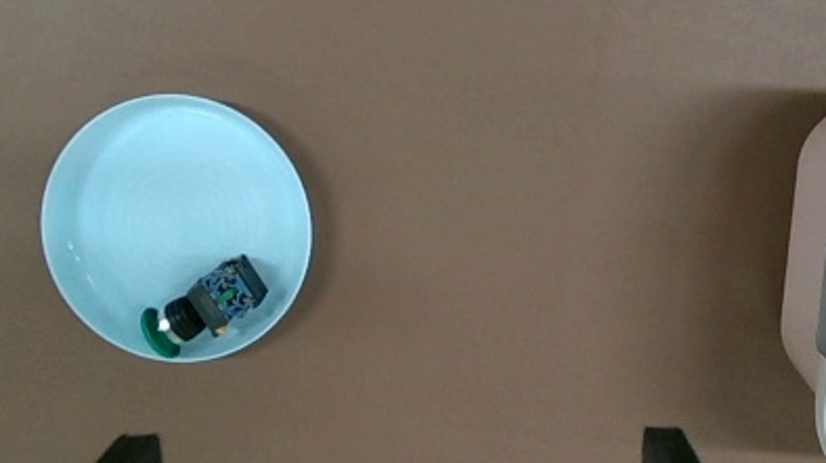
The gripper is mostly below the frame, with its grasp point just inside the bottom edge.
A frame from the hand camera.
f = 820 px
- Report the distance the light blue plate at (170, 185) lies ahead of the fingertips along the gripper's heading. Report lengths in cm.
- 39.8 cm
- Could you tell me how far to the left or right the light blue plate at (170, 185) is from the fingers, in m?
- Left by 0.190 m
